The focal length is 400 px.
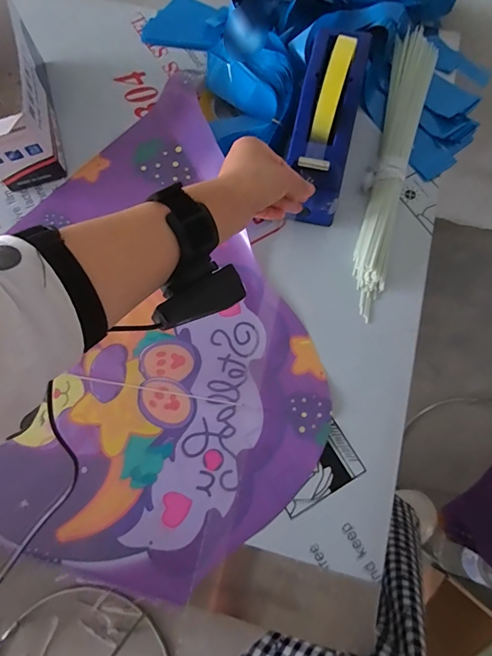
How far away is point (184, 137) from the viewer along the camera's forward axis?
52.4 centimetres

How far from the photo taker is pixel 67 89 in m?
0.57

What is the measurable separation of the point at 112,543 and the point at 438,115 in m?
0.64

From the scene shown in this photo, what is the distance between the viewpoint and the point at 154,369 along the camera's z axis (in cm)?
43.5

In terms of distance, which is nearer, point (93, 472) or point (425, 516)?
point (93, 472)

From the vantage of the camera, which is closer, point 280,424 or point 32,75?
point 280,424

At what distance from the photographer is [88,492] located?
40.5cm

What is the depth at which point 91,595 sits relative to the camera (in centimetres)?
78.2

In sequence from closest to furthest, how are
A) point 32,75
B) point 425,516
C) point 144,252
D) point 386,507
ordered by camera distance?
point 144,252
point 386,507
point 32,75
point 425,516

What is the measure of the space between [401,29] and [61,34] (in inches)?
20.56

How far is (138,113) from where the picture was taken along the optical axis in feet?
1.79

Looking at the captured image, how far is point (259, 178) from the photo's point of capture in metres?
0.32

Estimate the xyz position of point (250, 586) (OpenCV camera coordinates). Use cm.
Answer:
(0.5, 24.7, 37.8)

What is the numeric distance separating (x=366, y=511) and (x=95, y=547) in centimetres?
26.9

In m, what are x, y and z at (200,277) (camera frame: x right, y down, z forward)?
(-0.034, -0.038, 0.297)

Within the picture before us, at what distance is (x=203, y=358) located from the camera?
0.44 m

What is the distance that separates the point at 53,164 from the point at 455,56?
0.56 metres

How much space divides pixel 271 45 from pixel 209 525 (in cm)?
55.5

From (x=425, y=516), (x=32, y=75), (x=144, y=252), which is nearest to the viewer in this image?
(x=144, y=252)

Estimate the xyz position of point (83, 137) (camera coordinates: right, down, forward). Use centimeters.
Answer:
(-22.6, -26.4, 54.9)

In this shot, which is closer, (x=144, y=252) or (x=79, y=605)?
(x=144, y=252)

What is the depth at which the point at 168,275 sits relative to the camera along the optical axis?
0.28m

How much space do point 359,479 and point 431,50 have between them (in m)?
0.58
